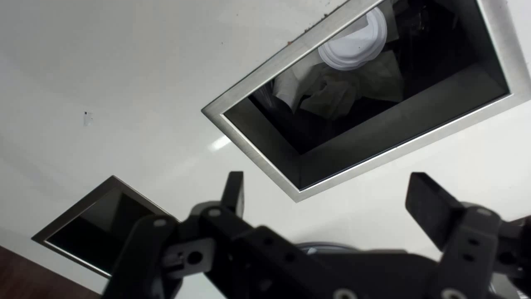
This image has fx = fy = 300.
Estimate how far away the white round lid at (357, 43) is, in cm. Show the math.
Actual size ~ 5.0 cm
Opposite edges: (350, 33), (369, 60)
Size in the image = sqrt((369 - 350)**2 + (60 - 33)**2) = 33 px
Depth = focal length * actual size / size in the image = 300 * 5.0 / 33 = 45.5 cm
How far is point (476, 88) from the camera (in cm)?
32.3
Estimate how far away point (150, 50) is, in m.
0.308
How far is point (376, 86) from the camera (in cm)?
50.0
